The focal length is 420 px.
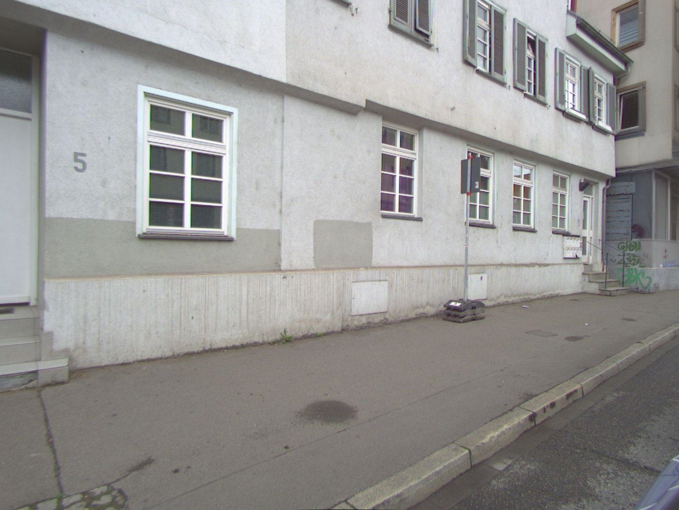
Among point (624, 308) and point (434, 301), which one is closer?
point (434, 301)

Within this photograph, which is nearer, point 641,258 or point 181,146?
point 181,146

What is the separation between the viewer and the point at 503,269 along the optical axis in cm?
960

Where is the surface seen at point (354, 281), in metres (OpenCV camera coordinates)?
(0.24, 0.41, 6.75)

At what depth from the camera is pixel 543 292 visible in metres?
10.7

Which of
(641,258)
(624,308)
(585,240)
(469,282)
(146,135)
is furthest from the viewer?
(641,258)

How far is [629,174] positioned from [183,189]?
46.9ft

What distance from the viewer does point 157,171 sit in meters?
5.09

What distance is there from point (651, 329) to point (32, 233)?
927 cm

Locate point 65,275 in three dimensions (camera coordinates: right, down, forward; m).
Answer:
(-2.87, 0.20, 4.47)

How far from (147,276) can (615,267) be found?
14.7 metres

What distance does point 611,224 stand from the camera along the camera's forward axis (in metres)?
14.2

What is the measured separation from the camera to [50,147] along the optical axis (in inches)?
172

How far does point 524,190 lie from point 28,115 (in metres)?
9.99

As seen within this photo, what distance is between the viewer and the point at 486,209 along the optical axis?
9546 millimetres

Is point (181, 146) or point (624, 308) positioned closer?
point (181, 146)

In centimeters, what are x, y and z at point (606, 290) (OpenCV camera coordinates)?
(772, 98, 1205)

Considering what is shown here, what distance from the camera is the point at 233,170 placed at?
562cm

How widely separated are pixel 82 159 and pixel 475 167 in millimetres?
6213

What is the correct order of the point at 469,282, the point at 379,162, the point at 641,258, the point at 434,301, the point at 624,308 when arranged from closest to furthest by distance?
1. the point at 379,162
2. the point at 434,301
3. the point at 469,282
4. the point at 624,308
5. the point at 641,258

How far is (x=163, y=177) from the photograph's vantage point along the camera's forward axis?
16.9 ft

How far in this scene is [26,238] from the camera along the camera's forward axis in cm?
501

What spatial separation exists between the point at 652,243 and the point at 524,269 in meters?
6.08
